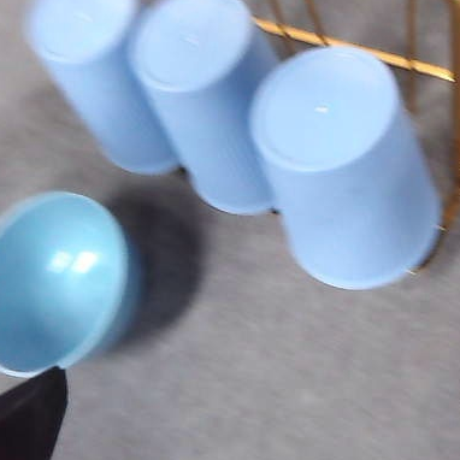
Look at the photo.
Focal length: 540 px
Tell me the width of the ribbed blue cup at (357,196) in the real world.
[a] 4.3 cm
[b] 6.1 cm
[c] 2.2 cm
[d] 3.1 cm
[b] 6.1 cm

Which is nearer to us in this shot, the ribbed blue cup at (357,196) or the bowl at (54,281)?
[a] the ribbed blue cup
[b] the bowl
[a] the ribbed blue cup

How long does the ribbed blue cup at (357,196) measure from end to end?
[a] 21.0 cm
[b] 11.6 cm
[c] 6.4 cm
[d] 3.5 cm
[b] 11.6 cm

